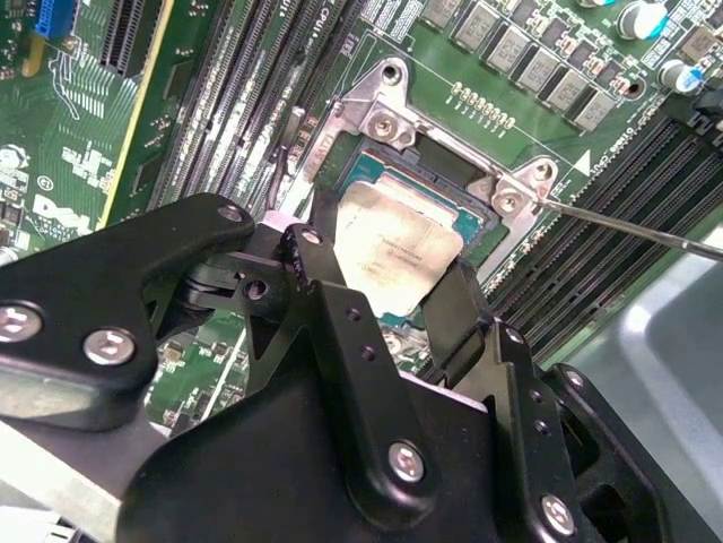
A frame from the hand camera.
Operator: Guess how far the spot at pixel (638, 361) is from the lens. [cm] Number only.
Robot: 15.7
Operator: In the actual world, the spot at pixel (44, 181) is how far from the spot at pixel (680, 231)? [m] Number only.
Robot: 0.215
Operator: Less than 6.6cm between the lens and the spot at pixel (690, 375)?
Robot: no
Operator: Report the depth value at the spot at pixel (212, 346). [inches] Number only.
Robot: 7.4
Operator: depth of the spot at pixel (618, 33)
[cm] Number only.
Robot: 12.0
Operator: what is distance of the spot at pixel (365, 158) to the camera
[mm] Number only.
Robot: 136
